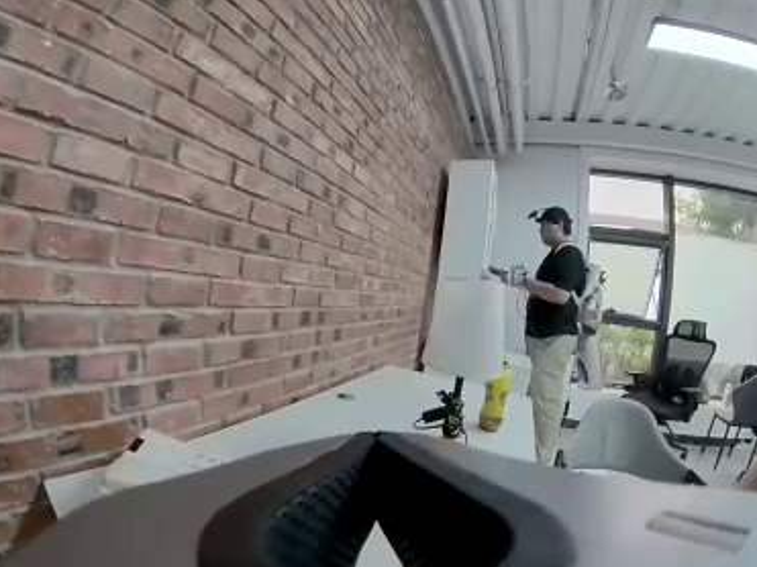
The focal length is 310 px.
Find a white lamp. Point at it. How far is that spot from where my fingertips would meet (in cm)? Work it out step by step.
Where the fingertips would meet: at (402, 427), depth ≈ 11.0 cm
White lamp: at (468, 331), depth ≈ 53.7 cm
Forward = object depth - fingertip depth = 53.7 - 11.0 = 42.7 cm
Right of the fingertips ≈ 14.9 cm
Down from the fingertips ≈ 2.8 cm
Straight-line distance = √(forward² + right² + down²) = √(42.7² + 14.9² + 2.8²) = 45.3 cm
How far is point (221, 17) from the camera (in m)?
0.43
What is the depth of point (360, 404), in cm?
86.2
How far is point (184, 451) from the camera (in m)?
0.39
